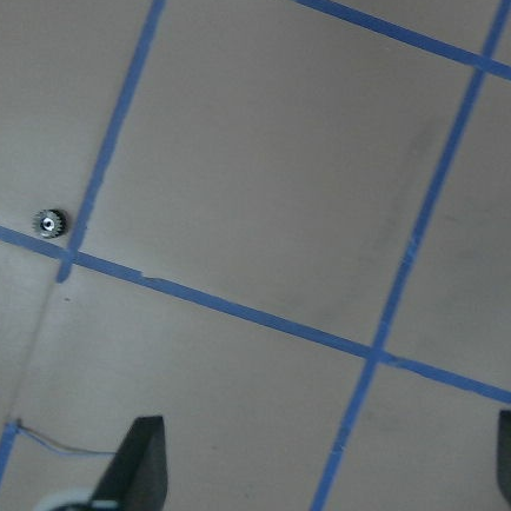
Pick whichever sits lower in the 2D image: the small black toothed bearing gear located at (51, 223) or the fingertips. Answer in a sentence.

The fingertips are lower in the 2D image.

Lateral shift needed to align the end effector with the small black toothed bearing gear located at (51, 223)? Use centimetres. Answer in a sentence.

Relative to the jaws, the side-to-side position of the small black toothed bearing gear located at (51, 223) is 18.9 centimetres left.

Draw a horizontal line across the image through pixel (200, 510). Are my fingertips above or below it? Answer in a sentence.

The fingertips appear above pixel (200, 510) in the image.

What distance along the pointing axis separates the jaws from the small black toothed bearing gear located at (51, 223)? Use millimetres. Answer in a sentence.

Counting only the direction the gripper points, the small black toothed bearing gear located at (51, 223) is ahead of the jaw tips by 254 millimetres.

